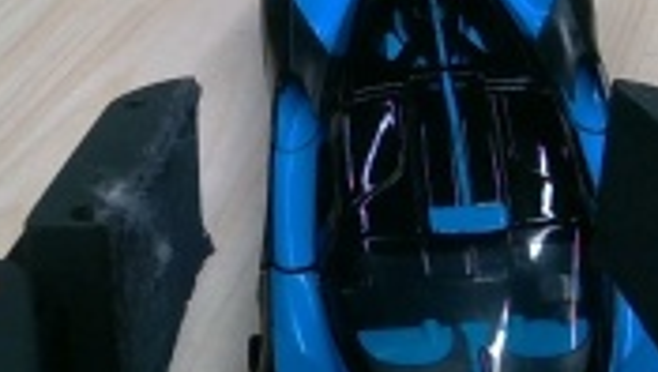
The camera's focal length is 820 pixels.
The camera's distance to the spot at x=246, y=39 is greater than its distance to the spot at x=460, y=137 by 5.8 cm.
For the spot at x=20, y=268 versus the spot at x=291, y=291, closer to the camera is the spot at x=20, y=268.
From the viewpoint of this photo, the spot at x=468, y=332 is 12.2 cm away.
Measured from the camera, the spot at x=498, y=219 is 12.7 cm away.
